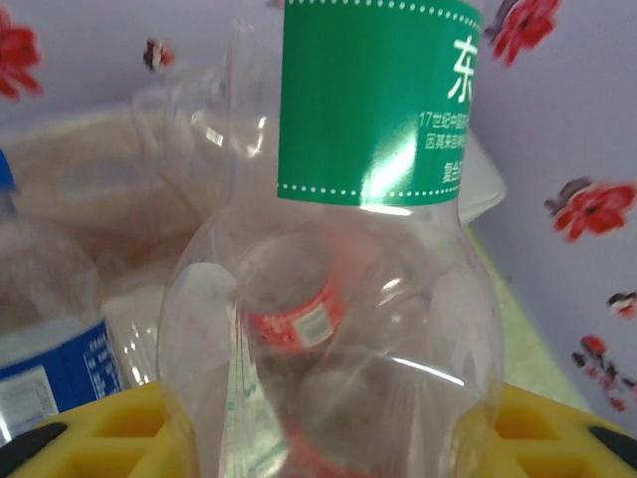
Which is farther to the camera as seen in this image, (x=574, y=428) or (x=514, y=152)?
(x=514, y=152)

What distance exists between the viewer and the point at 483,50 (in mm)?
599

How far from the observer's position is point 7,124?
0.451 meters

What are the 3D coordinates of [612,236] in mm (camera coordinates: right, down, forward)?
(397, -3, 523)

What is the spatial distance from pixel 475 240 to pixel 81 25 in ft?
2.066

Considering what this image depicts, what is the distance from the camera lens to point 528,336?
59.7 cm

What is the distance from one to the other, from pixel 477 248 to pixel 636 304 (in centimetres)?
22.8

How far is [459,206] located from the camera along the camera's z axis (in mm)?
523

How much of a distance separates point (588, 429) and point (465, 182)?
1.712 ft

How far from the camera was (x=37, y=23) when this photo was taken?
374 mm

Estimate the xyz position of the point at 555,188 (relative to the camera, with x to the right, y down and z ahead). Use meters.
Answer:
(0.347, -0.073, 0.567)

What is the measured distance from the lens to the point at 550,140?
1.819ft

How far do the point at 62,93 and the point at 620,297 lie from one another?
760 mm

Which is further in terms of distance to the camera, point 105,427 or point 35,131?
point 35,131

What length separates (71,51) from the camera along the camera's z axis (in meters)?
0.412

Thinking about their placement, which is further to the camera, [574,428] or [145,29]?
[145,29]

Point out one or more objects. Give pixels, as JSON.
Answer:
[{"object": "bottle", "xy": [379, 100]}]

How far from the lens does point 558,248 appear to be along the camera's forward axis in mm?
586
